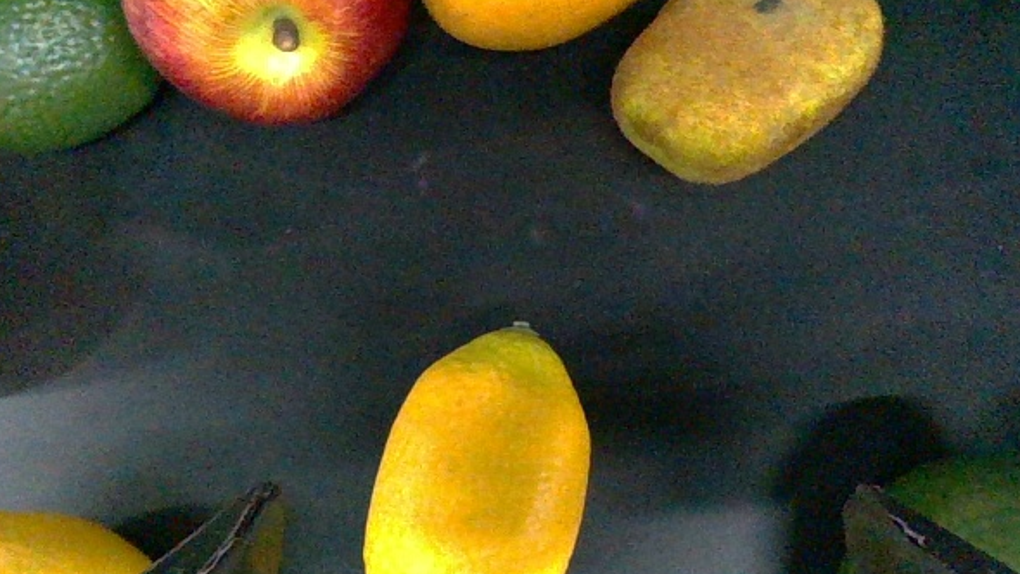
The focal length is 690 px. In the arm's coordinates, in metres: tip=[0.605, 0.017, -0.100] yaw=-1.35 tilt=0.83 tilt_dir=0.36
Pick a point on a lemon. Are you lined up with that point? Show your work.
Lemon: at (479, 488)
Spot straight below the gripper: (574, 531)
Gap right in the image ≈ -0.022 m
Gap up in the image ≈ 0.009 m
Image right, in the arm's axes = (cos(yaw), sin(yaw)) = (cos(-1.35), sin(-1.35)) = (0.219, -0.976)
Image up, in the arm's axes = (-sin(yaw), cos(yaw)) = (0.976, 0.219)
Move = gap right × image right + gap up × image up = -0.022 × (0.219, -0.976) + 0.009 × (0.976, 0.219) = (0.004, 0.023) m
New position = tip + move = (0.605, 0.017) + (0.004, 0.023) = (0.609, 0.040) m
Distance to move = √(0.004² + 0.023²) = 0.023 m
Lined up (within 0.02 m)? 0.023 ≥ 0.02, so no
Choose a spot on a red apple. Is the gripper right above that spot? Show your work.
Red apple: at (265, 19)
Spot straight below the gripper: (574, 531)
Gap right in the image ≈ -0.077 m
Gap up in the image ≈ 0.127 m
Image right, in the arm's axes = (cos(yaw), sin(yaw)) = (cos(-1.35), sin(-1.35)) = (0.219, -0.976)
Image up, in the arm's axes = (-sin(yaw), cos(yaw)) = (0.976, 0.219)
Move = gap right × image right + gap up × image up = -0.077 × (0.219, -0.976) + 0.127 × (0.976, 0.219) = (0.107, 0.103) m
New position = tip + move = (0.605, 0.017) + (0.107, 0.103) = (0.712, 0.120) m
Distance to move = √(0.107² + 0.103²) = 0.149 m
Lined up (within 0.02 m)? 0.149 ≥ 0.02, so no
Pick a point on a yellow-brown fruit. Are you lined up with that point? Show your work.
Yellow-brown fruit: at (744, 52)
Spot straight below the gripper: (574, 531)
Gap right in the image ≈ 0.046 m
Gap up in the image ≈ 0.118 m
Image right, in the arm's axes = (cos(yaw), sin(yaw)) = (cos(-1.35), sin(-1.35)) = (0.219, -0.976)
Image up, in the arm's axes = (-sin(yaw), cos(yaw)) = (0.976, 0.219)
Move = gap right × image right + gap up × image up = 0.046 × (0.219, -0.976) + 0.118 × (0.976, 0.219) = (0.125, -0.019) m
New position = tip + move = (0.605, 0.017) + (0.125, -0.019) = (0.730, -0.002) m
Distance to move = √(0.125² + (-0.019)²) = 0.126 m
Lined up (within 0.02 m)? 0.126 ≥ 0.02, so no
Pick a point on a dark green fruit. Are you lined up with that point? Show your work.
Dark green fruit: at (47, 37)
Spot straight below the gripper: (574, 531)
Gap right in the image ≈ -0.151 m
Gap up in the image ≈ 0.137 m
Image right, in the arm's axes = (cos(yaw), sin(yaw)) = (cos(-1.35), sin(-1.35)) = (0.219, -0.976)
Image up, in the arm's axes = (-sin(yaw), cos(yaw)) = (0.976, 0.219)
Move = gap right × image right + gap up × image up = -0.151 × (0.219, -0.976) + 0.137 × (0.976, 0.219) = (0.101, 0.177) m
New position = tip + move = (0.605, 0.017) + (0.101, 0.177) = (0.706, 0.194) m
Distance to move = √(0.101² + 0.177²) = 0.204 m
Lined up (within 0.02 m)? 0.204 ≥ 0.02, so no
